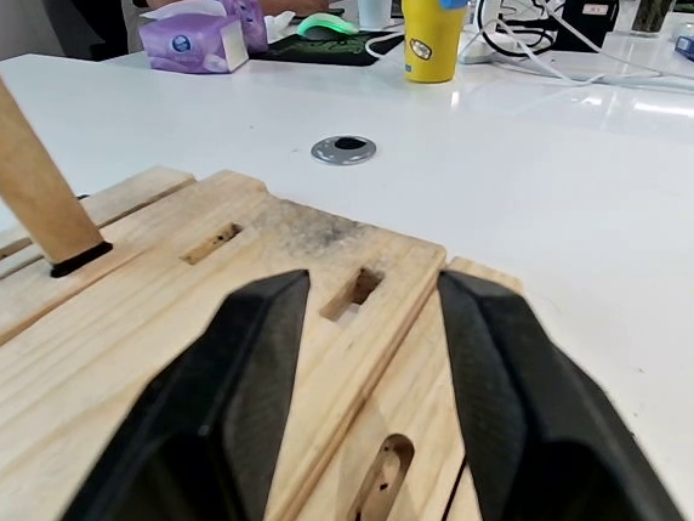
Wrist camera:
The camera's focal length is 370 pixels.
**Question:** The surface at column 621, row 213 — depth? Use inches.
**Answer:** 9.2 inches

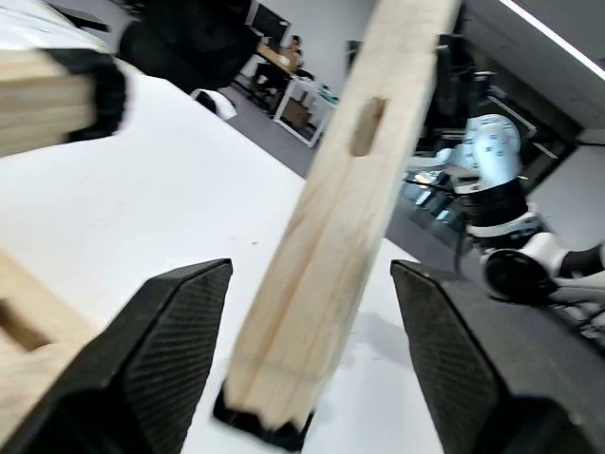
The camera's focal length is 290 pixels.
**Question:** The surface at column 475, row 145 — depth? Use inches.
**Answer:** 11.4 inches

